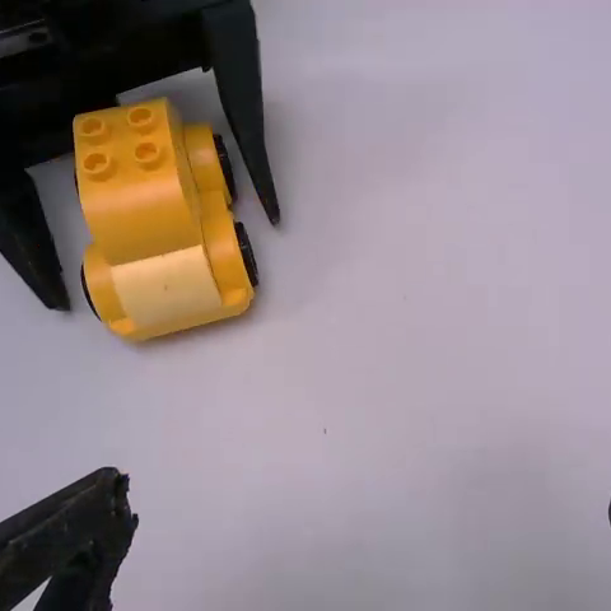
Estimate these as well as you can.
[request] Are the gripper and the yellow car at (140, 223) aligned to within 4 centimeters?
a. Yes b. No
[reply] b.
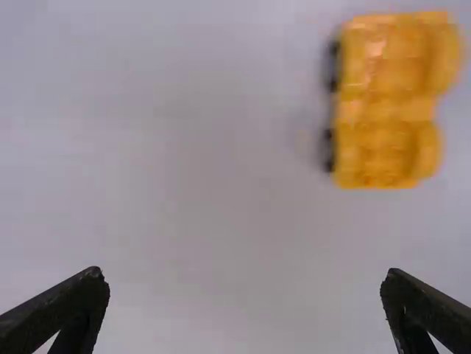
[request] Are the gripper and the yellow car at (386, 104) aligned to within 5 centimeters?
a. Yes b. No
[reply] b.
